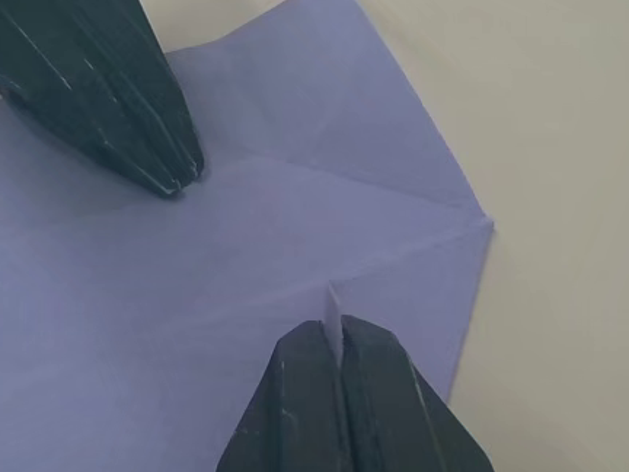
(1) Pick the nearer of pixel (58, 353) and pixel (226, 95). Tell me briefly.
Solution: Pixel (58, 353) is in front.
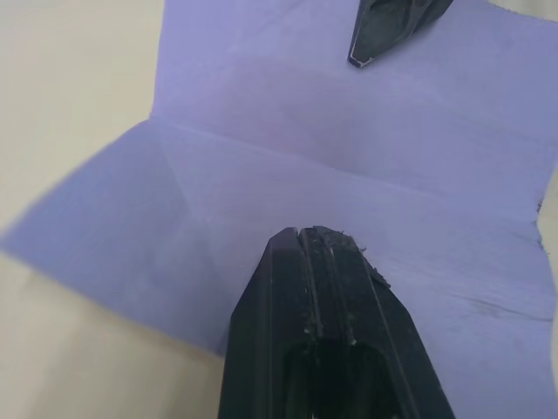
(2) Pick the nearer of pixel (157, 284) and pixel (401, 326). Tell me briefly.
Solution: Pixel (401, 326) is in front.
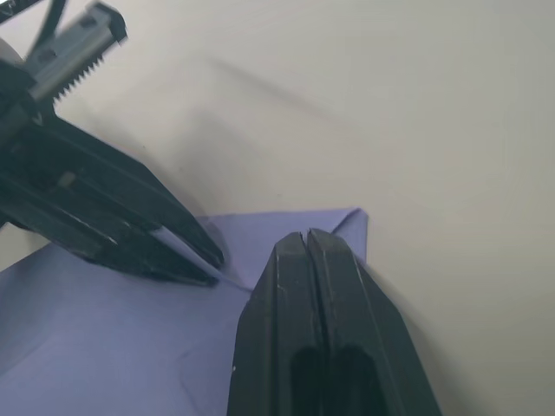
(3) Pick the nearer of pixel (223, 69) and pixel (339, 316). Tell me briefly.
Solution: Pixel (339, 316) is in front.
